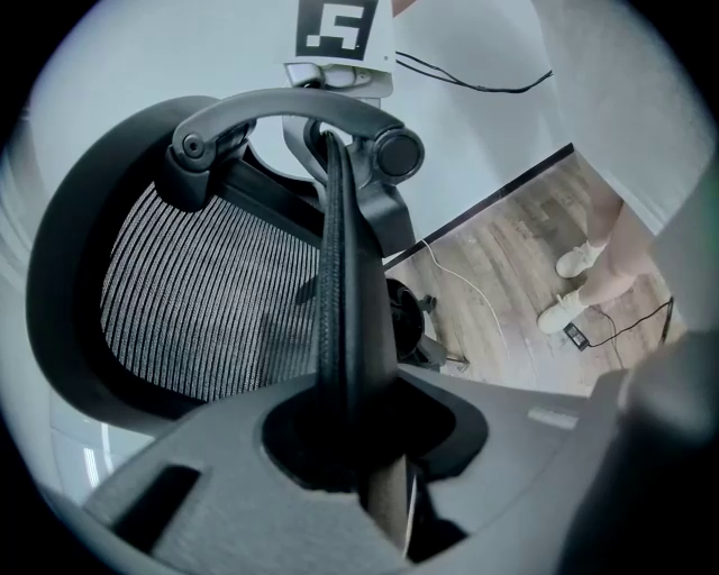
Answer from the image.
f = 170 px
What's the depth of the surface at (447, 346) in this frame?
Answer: 34.6in
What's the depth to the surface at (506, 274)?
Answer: 28.7in
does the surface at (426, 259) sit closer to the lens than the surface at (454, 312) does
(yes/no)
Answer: no
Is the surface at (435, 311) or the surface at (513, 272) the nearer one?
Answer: the surface at (513, 272)
